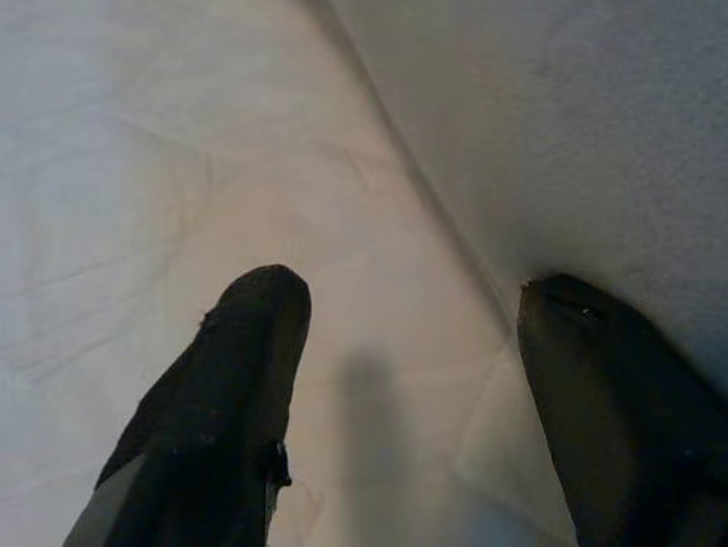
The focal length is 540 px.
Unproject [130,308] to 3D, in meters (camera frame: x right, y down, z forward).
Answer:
(-0.080, 0.012, 0.186)

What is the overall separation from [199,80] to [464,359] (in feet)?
0.55

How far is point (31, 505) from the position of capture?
16.2 centimetres

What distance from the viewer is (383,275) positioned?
17.3cm

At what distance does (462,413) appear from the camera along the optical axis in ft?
0.49

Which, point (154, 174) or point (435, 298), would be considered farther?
point (154, 174)

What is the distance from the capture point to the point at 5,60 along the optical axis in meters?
0.27

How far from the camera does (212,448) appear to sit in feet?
0.20

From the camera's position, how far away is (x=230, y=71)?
0.23 metres

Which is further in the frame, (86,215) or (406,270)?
(86,215)

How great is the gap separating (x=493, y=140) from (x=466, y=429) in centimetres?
8.9

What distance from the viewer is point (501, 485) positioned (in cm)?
14.1

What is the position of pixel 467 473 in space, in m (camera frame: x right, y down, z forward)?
(0.027, 0.053, 0.144)

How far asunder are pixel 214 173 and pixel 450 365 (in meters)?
0.12

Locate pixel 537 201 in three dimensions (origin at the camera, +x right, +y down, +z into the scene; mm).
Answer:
(27, -11, 83)

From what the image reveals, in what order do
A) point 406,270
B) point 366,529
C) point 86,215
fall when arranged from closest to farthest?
1. point 366,529
2. point 406,270
3. point 86,215

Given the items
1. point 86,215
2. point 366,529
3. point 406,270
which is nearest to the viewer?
point 366,529

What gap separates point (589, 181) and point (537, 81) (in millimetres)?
17

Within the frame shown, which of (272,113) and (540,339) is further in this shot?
(272,113)

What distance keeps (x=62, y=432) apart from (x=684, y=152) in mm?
181

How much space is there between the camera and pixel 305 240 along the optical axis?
0.18 metres

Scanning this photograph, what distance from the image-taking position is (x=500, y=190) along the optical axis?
9.3 cm
